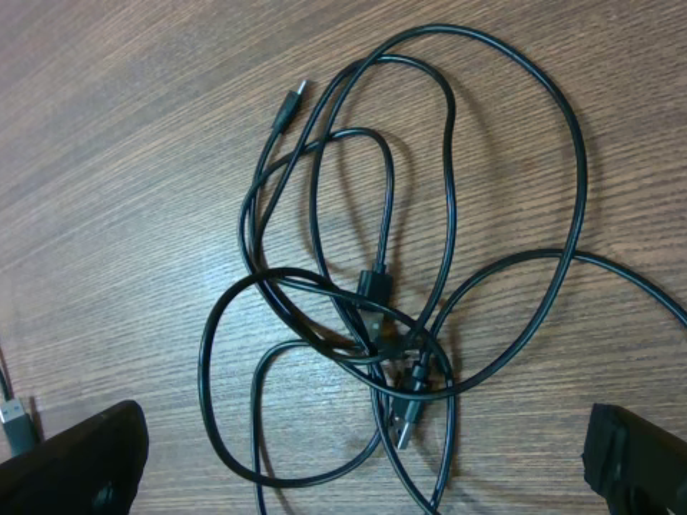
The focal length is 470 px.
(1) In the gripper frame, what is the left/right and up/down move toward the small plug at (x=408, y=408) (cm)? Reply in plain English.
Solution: The alignment correction needed for the small plug at (x=408, y=408) in the gripper's own frame is 1.4 cm to the right and 6.0 cm down.
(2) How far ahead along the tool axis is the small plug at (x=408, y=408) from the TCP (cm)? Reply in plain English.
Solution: The small plug at (x=408, y=408) lies ahead of the gripper tips, along the gripper axis, by 7.0 cm.
